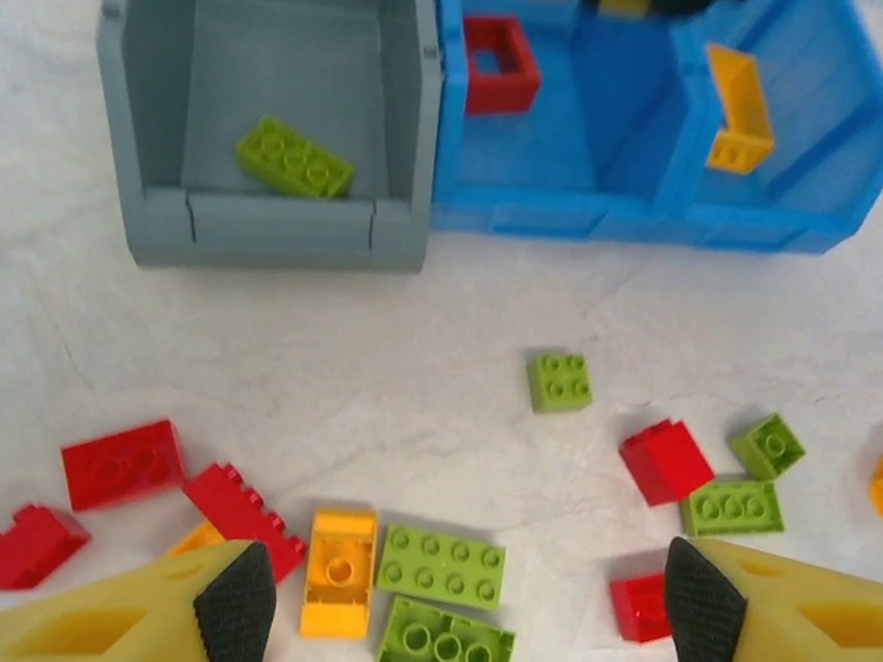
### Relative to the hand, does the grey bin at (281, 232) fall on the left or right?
Left

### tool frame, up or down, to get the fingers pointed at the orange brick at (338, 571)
Down

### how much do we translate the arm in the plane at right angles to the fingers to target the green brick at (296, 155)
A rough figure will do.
10 centimeters to the left and 3 centimeters up

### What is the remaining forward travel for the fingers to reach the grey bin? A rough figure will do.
23 centimeters

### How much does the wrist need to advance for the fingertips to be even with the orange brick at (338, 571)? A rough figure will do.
14 centimeters

